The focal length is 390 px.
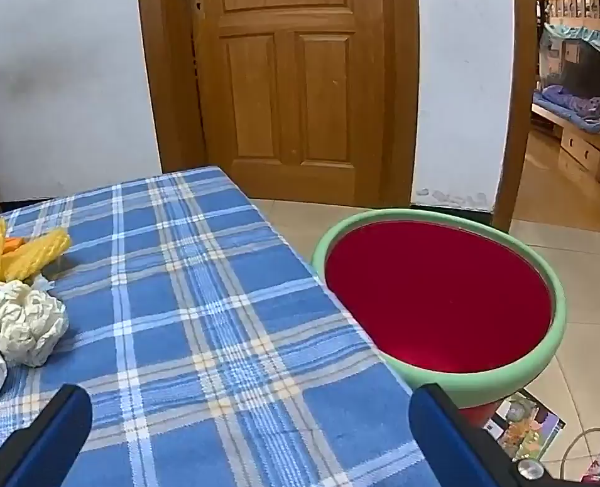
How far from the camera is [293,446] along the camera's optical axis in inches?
6.59

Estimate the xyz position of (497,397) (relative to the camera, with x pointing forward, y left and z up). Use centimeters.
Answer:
(23.9, -14.9, -10.7)

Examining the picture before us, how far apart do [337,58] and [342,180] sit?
20.51 inches

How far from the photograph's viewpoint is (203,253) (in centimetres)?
32.3

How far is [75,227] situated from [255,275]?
232mm

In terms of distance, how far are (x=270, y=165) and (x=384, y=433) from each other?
1.56m

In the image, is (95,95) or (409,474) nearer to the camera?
(409,474)

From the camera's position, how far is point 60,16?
3.766ft

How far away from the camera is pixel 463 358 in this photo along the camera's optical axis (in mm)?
476

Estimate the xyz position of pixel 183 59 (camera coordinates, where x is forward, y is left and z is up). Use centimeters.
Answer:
(137.6, 44.3, 75.4)

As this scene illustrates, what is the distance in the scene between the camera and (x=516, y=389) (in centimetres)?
24.1

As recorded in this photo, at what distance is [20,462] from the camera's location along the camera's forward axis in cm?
5.6

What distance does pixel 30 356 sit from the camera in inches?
7.50

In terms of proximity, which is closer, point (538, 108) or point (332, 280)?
point (332, 280)

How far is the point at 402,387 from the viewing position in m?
0.20

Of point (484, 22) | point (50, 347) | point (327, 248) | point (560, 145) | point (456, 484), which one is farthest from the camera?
point (560, 145)

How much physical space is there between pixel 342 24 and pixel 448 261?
1.24 m

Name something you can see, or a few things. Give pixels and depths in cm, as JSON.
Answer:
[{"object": "wooden door", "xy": [279, 18], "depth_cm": 135.0}]
